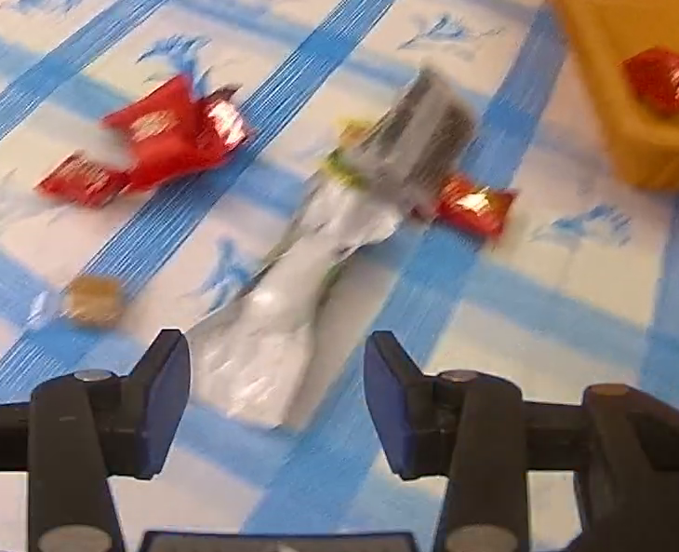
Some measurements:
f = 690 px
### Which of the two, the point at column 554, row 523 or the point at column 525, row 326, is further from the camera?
point at column 525, row 326

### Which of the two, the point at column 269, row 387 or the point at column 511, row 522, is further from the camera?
point at column 269, row 387

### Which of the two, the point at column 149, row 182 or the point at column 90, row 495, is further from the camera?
point at column 149, row 182

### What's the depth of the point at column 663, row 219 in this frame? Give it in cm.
34.0

